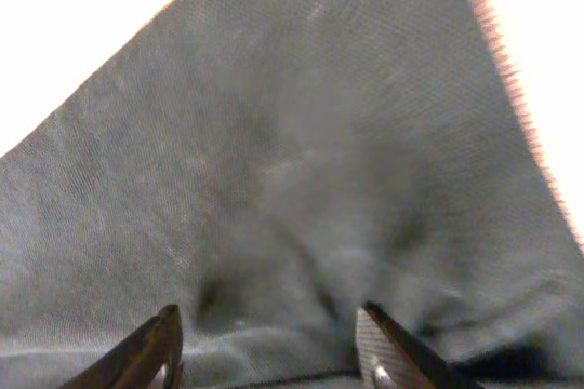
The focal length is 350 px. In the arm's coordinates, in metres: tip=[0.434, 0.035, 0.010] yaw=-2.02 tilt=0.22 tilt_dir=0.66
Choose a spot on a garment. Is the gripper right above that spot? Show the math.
Garment: pixel (279, 173)
Going straight down, the gripper lands at: (287, 288)
Error right in the picture ≈ -0.003 m
Error up in the picture ≈ 0.036 m
Picture right, in the arm's axes = (cos(yaw), sin(yaw)) = (cos(-2.02), sin(-2.02)) = (-0.434, -0.901)
Picture up, in the arm's axes = (-sin(yaw), cos(yaw)) = (0.901, -0.434)
Move = error right × picture right + error up × picture up = -0.003 × (-0.434, -0.901) + 0.036 × (0.901, -0.434) = (0.034, -0.013) m
Target = tip + move = (0.434, 0.035) + (0.034, -0.013) = (0.468, 0.022) m
Distance to move = √(0.034² + (-0.013)²) = 0.036 m
Lined up (within 0.02 m)? 0.036 ≥ 0.02, so no
